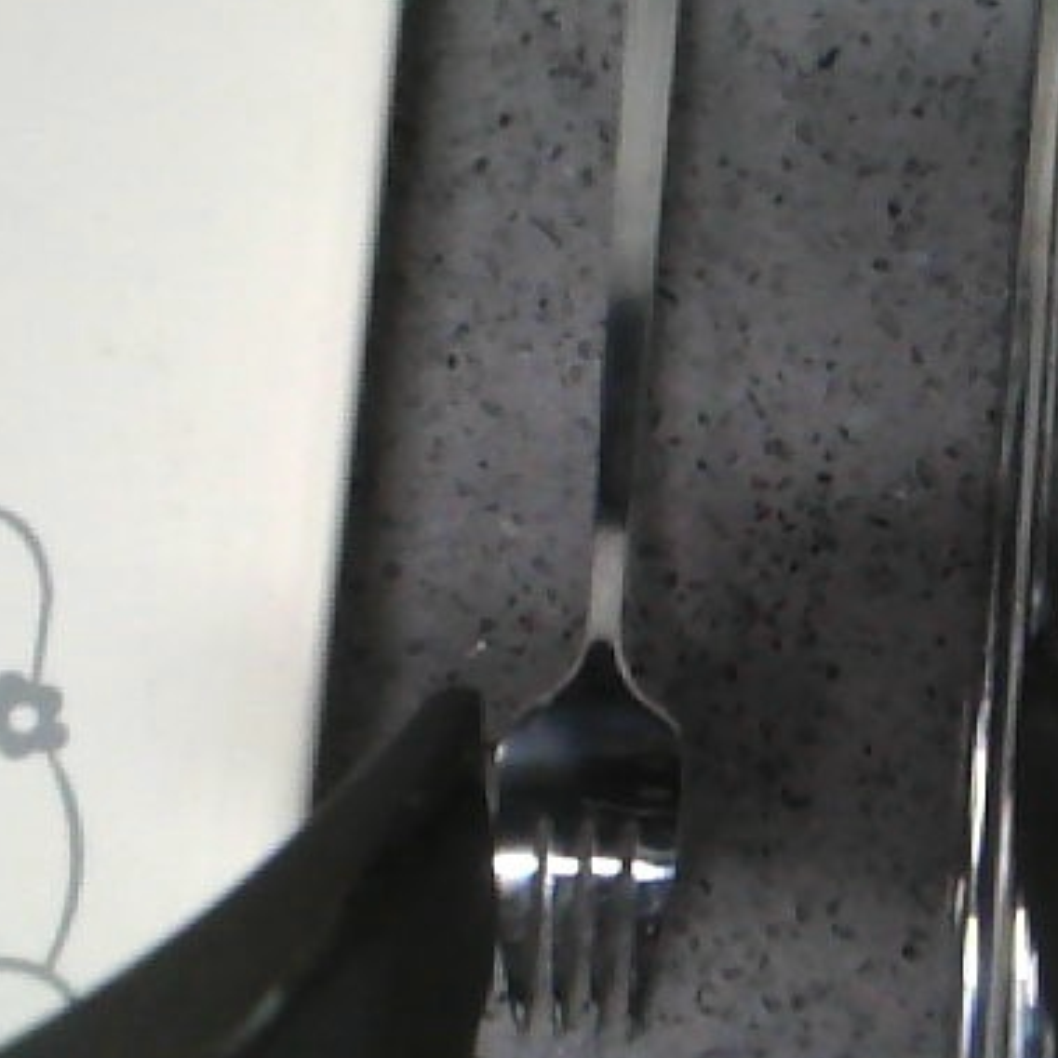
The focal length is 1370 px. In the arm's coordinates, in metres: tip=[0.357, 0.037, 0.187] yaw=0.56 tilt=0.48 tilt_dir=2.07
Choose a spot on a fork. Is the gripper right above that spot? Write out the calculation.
Fork: at (590, 755)
Going straight down, the gripper lands at: (742, 695)
Error right in the picture: about -0.020 m
Error up in the picture: about -0.005 m
Picture right, in the arm's axes = (cos(yaw), sin(yaw)) = (cos(0.56), sin(0.56)) = (0.847, 0.531)
Picture up, in the arm's axes = (-sin(yaw), cos(yaw)) = (-0.531, 0.847)
Move = error right * picture right + error up * picture up = -0.020 * (0.847, 0.531) + (-0.005) * (-0.531, 0.847) = (-0.014, -0.015) m
Goal = tip + move = (0.357, 0.037) + (-0.014, -0.015) = (0.343, 0.022) m
Distance to move = sqrt((-0.014)^2 + (-0.015)^2) = 0.021 m
Lined up (within 0.02 m)? 0.021 >= 0.02, so no
